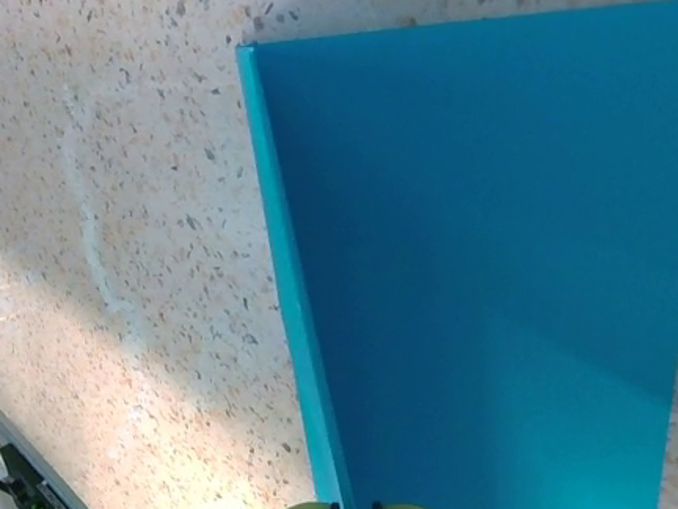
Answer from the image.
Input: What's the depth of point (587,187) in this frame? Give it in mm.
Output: 91 mm.
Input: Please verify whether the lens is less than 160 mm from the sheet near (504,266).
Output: Yes.
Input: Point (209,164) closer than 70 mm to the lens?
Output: No.
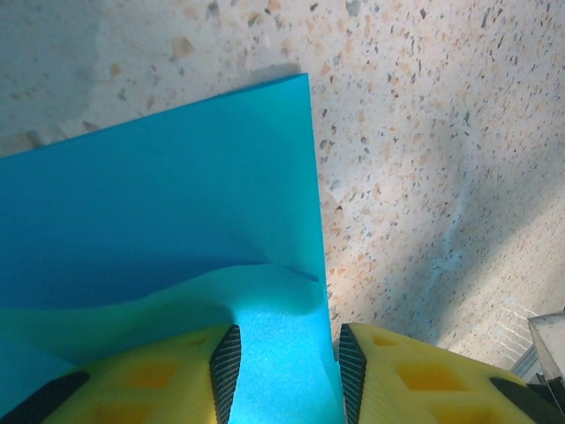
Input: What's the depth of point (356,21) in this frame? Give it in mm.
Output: 80 mm.
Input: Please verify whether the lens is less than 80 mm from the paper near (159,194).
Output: Yes.
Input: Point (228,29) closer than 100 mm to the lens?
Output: Yes.
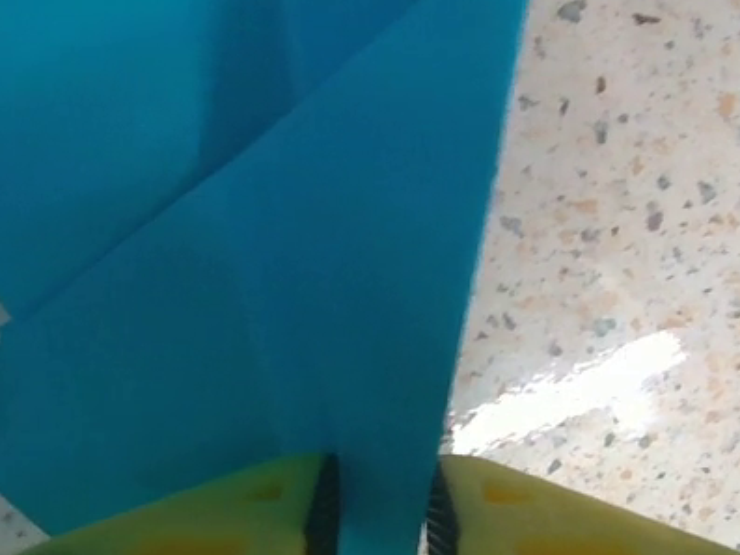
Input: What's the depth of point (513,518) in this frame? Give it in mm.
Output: 72 mm.
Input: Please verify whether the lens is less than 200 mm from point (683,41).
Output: Yes.
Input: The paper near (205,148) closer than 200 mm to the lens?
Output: Yes.
